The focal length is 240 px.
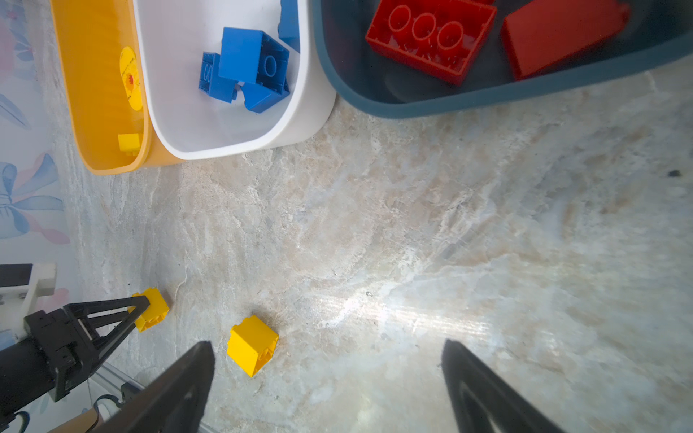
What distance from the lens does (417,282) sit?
186mm

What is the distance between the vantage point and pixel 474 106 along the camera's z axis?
10.1cm

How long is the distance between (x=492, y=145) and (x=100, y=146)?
412mm

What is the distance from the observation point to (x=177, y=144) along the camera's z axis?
8.06 inches

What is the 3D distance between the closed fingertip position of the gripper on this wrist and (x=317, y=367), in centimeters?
17.5

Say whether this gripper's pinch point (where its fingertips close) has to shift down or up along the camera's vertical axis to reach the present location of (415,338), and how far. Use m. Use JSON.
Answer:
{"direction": "down", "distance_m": 0.040}

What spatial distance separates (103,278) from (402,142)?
58.9 cm

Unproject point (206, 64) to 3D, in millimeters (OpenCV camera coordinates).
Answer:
(-113, -132, 226)

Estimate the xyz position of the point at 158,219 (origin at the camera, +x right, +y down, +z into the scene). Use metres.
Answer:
(-0.238, 0.004, 0.344)

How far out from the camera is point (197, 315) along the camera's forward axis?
331mm

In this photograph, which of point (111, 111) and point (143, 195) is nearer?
point (111, 111)

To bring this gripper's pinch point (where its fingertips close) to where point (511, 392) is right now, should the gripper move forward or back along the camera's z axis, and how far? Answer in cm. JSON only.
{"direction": "back", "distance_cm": 2.8}

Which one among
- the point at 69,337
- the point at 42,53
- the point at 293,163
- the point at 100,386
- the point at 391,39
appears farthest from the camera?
the point at 100,386

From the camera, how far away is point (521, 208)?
0.150m

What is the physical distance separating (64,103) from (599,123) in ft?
2.350

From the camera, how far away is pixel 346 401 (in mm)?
233

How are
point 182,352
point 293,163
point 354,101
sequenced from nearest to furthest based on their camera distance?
point 354,101 < point 293,163 < point 182,352

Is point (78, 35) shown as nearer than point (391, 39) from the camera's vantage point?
No

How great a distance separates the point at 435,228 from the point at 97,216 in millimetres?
561

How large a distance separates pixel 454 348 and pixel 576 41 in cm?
14.7

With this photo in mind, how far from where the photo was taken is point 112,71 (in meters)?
0.310

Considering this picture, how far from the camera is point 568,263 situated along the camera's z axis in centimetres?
14.3

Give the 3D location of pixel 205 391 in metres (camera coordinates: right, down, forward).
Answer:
(-0.046, 0.062, 0.091)

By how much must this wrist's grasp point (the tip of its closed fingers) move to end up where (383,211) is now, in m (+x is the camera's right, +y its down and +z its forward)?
(0.044, -0.053, 0.097)

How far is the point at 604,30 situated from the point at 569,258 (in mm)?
108

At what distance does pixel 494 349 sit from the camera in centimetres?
16.7
